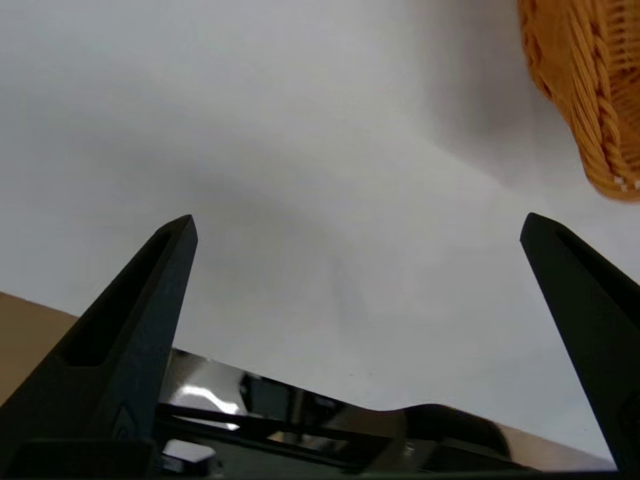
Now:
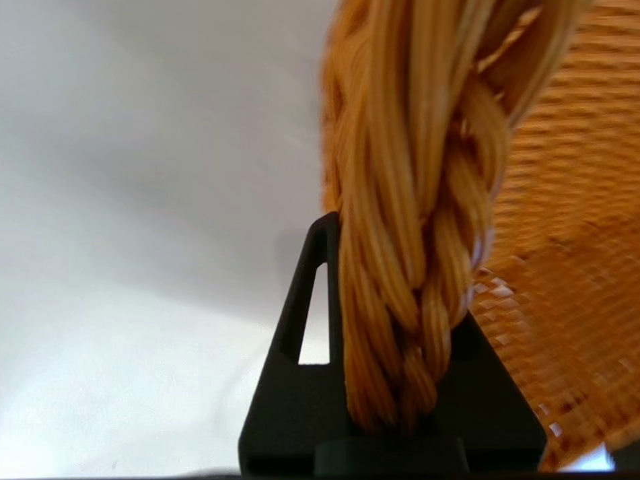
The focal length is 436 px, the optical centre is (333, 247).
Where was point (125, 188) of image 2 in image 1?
[418, 88]
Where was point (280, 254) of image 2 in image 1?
[508, 153]
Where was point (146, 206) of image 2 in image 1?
[428, 103]
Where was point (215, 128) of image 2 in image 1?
[476, 42]
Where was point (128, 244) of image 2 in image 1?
[412, 136]
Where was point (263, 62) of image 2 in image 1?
out of view
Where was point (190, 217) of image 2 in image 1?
[453, 113]
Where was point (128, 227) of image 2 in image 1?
[414, 120]
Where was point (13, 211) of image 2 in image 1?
[353, 103]
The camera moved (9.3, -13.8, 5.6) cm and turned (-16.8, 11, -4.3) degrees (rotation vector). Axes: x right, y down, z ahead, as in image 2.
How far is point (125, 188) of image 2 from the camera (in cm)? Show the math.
In image 1: (418, 88)
Lens distortion: small
Corrected for the turn = (418, 88) rotated by (16.8, -11, 4.3) degrees = (358, -68)
Parallax in y = -68 − 188 = -256 px
Pixels from centre = -68 − 247 = -315 px
Depth = (focal length × move down − pixels from centre × move ahead) / parallax = (436 × (-13.8) − (-315) × 5.6) / (-256) = (-6016.8 − (-1764)) / (-256) = -4252.8 / (-256) = 16.6 cm
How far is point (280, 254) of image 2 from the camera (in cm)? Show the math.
In image 1: (508, 153)
Lens distortion: small
Corrected for the turn = (508, 153) rotated by (16.8, -11, 4.3) degrees = (441, 28)
Parallax in y = 28 − 254 = -226 px
Pixels from centre = 28 − 247 = -219 px
Depth = (focal length × move down − pixels from centre × move ahead) / parallax = (436 × (-13.8) − (-219) × 5.6) / (-226) = (-6016.8 − (-1226.4)) / (-226) = -4790.4 / (-226) = 21.2 cm
